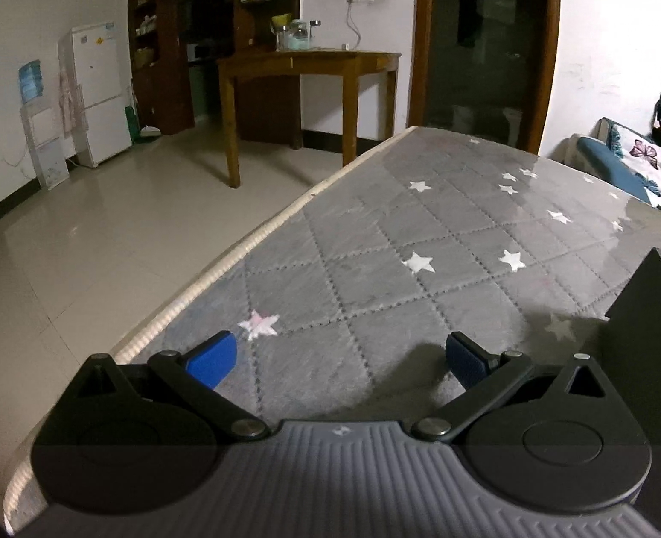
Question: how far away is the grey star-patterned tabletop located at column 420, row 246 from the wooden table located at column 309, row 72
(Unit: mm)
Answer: 1315 mm

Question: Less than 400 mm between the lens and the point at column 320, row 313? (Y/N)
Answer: Y

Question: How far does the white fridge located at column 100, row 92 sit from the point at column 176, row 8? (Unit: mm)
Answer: 1183 mm

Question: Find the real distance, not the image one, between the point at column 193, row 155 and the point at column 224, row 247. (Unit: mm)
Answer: 1445 mm

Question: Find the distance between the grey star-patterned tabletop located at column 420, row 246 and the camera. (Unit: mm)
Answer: 234 mm

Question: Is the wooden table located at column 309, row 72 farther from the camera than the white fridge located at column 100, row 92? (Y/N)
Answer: N

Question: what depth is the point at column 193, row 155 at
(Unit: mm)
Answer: 2354 mm

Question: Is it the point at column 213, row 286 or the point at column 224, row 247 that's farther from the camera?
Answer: the point at column 224, row 247

